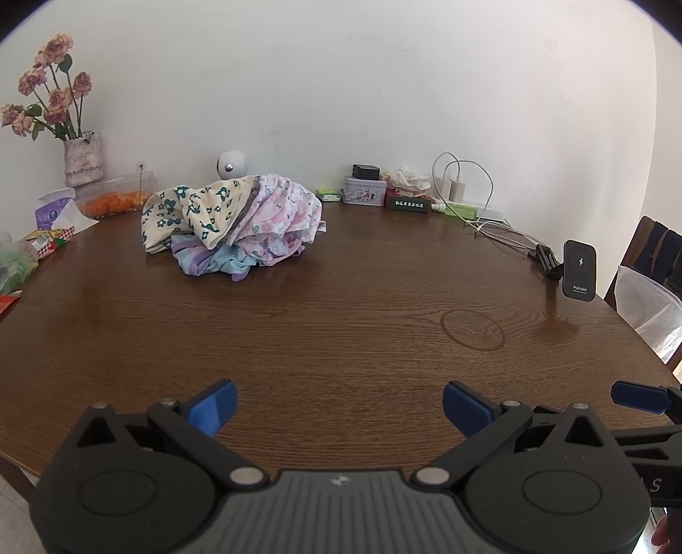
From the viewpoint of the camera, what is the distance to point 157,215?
448 mm

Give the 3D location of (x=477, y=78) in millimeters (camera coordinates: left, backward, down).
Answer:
(-360, -640, -622)

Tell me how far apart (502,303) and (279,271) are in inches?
11.64

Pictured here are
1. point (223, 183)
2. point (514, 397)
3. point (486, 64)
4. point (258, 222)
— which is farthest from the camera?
point (486, 64)

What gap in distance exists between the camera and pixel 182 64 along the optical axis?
0.58 meters

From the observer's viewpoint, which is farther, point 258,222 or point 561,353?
point 258,222

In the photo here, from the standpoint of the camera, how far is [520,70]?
611mm

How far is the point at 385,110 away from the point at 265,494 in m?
0.85

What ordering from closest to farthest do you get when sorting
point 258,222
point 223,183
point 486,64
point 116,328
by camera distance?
point 116,328, point 258,222, point 223,183, point 486,64

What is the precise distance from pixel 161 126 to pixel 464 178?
2.818 feet

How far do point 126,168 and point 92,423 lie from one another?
3.167ft

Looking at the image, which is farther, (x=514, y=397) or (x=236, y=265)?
(x=236, y=265)

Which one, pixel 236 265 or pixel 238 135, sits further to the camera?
pixel 238 135

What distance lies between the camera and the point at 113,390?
0.692 feet

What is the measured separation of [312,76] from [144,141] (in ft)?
1.63

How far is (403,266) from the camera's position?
1.484 ft

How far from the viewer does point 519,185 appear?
2.627 ft

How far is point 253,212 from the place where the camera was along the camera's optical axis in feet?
1.24

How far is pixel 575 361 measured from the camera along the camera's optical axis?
0.941 ft

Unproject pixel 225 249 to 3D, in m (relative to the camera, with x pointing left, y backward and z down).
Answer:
(0.154, -0.392, -0.078)

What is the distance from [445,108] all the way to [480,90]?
4.94 inches

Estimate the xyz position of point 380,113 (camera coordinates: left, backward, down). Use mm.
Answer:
(-94, -702, -499)

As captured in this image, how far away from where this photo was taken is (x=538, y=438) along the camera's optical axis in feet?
0.26
